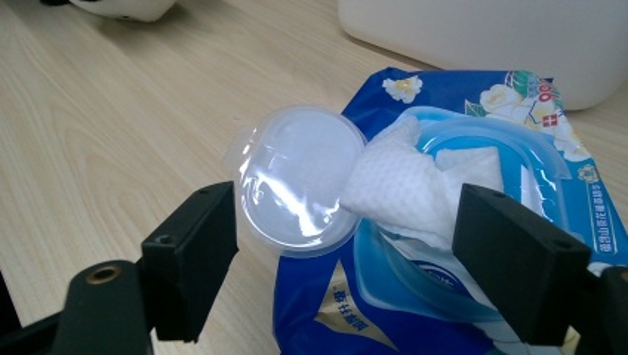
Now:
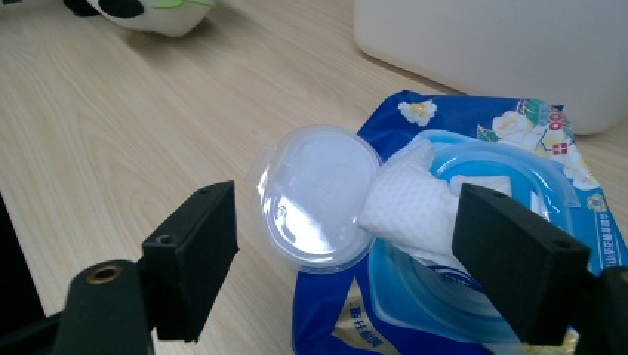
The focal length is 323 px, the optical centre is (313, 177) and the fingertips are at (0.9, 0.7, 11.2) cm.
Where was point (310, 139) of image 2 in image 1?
[290, 120]
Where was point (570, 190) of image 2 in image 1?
[561, 162]
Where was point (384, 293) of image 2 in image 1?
[370, 275]
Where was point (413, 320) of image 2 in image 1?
[401, 302]
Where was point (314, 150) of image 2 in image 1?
[295, 130]
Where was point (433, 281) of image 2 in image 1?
[419, 260]
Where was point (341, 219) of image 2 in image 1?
[324, 201]
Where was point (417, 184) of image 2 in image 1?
[401, 160]
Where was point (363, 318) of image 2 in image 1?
[348, 302]
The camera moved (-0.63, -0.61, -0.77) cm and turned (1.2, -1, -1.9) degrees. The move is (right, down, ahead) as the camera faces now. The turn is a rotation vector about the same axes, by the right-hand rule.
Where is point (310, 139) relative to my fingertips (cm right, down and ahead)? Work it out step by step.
Match in image 1: (290, 120)
Lens distortion: small
Without the rotation = (290, 120) rotated by (-1.2, 1, 1.9) degrees = (298, 126)
Shift in y = 126 - 139 = -13 px
Pixels from centre = 126 - 177 = -51 px
Depth = (focal length * move down - pixels from centre * move ahead) / shift = (323 * (-0.61) - (-51) * (-0.77)) / (-13) = (-197.03 - 39.27) / (-13) = -236.3 / (-13) = 18.2 cm
Right of the camera = (x - centre x) * depth / focal length = (310 - 313) * 18.2 / 323 = -0.2 cm
Down from the camera = (y - centre y) * depth / focal length = (139 - 177) * 18.2 / 323 = -2.1 cm
Offset = (right, down, depth) - fingertips = (-0.2, -2.1, 18.2) - (0.9, 0.7, 11.2) = (-1.1, -2.8, 7.0) cm
Between the fingers? no
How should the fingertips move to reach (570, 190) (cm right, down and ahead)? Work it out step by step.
Match in image 1: (561, 162)
Lens distortion: small
Without the rotation = (561, 162) rotated by (-1.2, 1, 1.9) degrees = (570, 177)
Shift in y = 177 - 190 = -13 px
Pixels from centre = 177 - 177 = 0 px
Depth = (focal length * move down - pixels from centre * move ahead) / shift = (323 * (-0.61) - 0 * (-0.77)) / (-13) = (-197.03 - 0) / (-13) = -197.03 / (-13) = 15.2 cm
Right of the camera = (x - centre x) * depth / focal length = (570 - 313) * 15.2 / 323 = 12.1 cm
Down from the camera = (y - centre y) * depth / focal length = (190 - 177) * 15.2 / 323 = 0.6 cm
Offset = (right, down, depth) - fingertips = (12.1, 0.6, 15.2) - (0.9, 0.7, 11.2) = (11.2, -0.1, 4.0) cm
Between the fingers? no
